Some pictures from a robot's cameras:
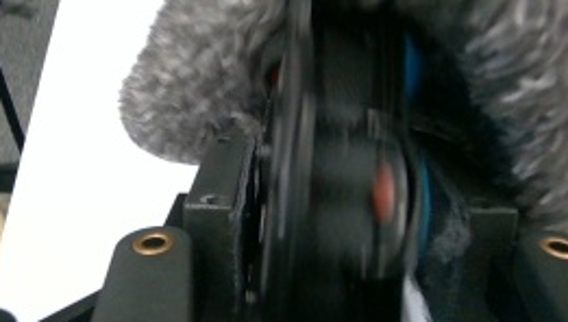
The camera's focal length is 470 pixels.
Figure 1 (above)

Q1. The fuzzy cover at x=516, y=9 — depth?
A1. Roughly 81 millimetres.

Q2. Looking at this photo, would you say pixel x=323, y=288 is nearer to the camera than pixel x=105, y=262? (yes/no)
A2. Yes.

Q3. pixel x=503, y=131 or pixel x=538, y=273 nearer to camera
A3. Pixel x=538, y=273.

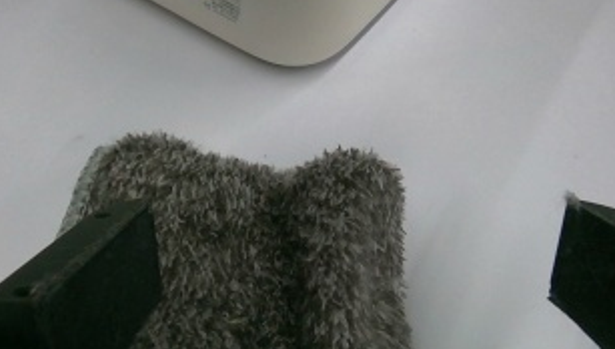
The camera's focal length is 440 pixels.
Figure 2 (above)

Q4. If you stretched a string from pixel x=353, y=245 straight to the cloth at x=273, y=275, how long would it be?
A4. Roughly 36 millimetres.

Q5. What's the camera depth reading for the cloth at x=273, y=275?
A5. Roughly 147 millimetres.

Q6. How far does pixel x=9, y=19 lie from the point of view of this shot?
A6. Roughly 228 millimetres.

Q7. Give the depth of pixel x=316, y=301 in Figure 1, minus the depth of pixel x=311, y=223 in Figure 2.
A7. -62 millimetres.

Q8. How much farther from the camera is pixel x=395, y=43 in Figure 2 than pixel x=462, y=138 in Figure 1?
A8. 135 millimetres.

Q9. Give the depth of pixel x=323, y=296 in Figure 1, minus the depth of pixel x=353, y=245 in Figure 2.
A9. -56 millimetres.

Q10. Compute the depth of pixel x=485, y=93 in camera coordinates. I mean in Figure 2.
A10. Roughly 207 millimetres.

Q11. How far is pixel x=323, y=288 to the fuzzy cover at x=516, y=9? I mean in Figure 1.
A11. Roughly 58 millimetres.

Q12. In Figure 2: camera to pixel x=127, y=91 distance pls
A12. Roughly 205 millimetres.

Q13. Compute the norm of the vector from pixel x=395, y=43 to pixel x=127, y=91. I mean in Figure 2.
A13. Roughly 133 millimetres.

